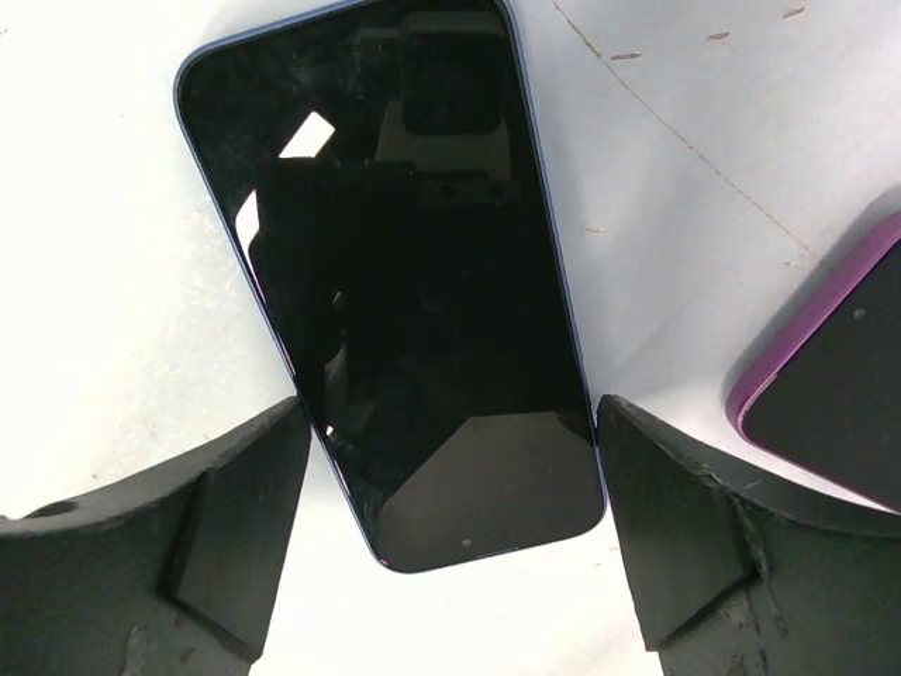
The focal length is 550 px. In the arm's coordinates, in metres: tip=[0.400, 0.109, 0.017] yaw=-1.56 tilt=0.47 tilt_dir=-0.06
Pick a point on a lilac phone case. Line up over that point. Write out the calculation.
Lilac phone case: pixel (883, 235)
Spot straight below the gripper: (443, 397)
Error right in the image ≈ 0.104 m
Error up in the image ≈ 0.046 m
Image right, in the arm's axes = (cos(yaw), sin(yaw)) = (cos(-1.56), sin(-1.56)) = (0.011, -1.000)
Image up, in the arm's axes = (-sin(yaw), cos(yaw)) = (1.000, 0.011)
Move = error right × image right + error up × image up = 0.104 × (0.011, -1.000) + 0.046 × (1.000, 0.011) = (0.047, -0.103) m
Goal = tip + move = (0.400, 0.109) + (0.047, -0.103) = (0.447, 0.006) m
Distance to move = √(0.047² + (-0.103)²) = 0.113 m
Lined up to begin with (within 0.02 m)? 0.113 ≥ 0.02, so no
